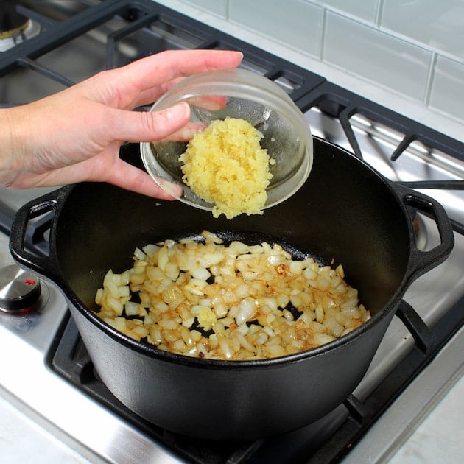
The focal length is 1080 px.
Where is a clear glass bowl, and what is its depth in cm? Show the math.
Location: (242, 105)
Edge pixels: (141, 143), (310, 133)
Span in the image = sqrt((310 - 141)**2 + (143 - 133)**2) = 169 px
Actual span ~ 11.2 cm
Depth = focal length * actual span / span in the image = 1080 * 11.2 / 169 = 71.6 cm
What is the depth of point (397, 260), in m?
0.723
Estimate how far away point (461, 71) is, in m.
0.810
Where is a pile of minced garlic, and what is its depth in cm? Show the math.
Location: (228, 167)
Edge pixels: (211, 122), (248, 214)
Span in the image = sqrt((248 - 211)**2 + (214 - 122)**2) = 99 px
Actual span ~ 6.5 cm
Depth = focal length * actual span / span in the image = 1080 * 6.5 / 99 = 70.9 cm
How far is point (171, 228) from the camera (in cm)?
83.0
